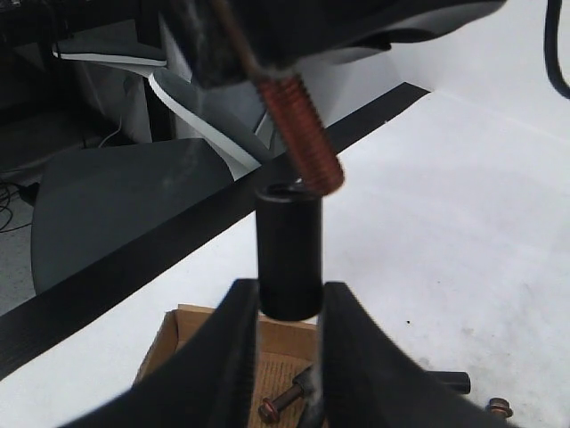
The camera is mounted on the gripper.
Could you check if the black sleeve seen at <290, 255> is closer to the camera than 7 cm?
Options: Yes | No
No
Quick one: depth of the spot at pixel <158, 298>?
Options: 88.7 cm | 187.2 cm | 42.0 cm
42.0 cm
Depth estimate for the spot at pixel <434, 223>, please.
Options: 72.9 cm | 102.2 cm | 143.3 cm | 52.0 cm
52.0 cm
